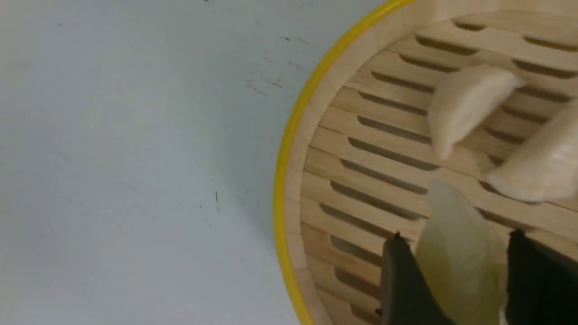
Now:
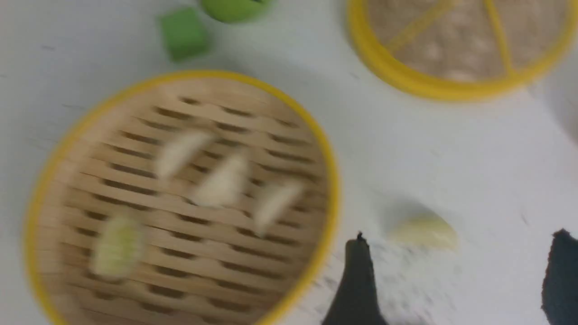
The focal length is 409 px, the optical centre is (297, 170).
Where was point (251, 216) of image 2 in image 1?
out of view
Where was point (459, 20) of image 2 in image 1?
out of view
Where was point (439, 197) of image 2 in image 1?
out of view
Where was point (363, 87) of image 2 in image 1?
out of view
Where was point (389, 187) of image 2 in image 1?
out of view
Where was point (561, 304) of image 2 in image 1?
on the gripper
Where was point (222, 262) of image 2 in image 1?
hidden
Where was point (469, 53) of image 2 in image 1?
out of view
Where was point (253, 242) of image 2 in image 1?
out of view
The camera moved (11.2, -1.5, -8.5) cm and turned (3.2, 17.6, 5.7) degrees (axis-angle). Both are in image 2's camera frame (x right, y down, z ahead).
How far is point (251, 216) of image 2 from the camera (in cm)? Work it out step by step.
Match in image 1: out of view, so can't triangulate
Depth ≈ 31.8 cm
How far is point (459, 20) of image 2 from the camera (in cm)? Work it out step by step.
Match in image 1: out of view, so can't triangulate
Depth ≈ 35.9 cm
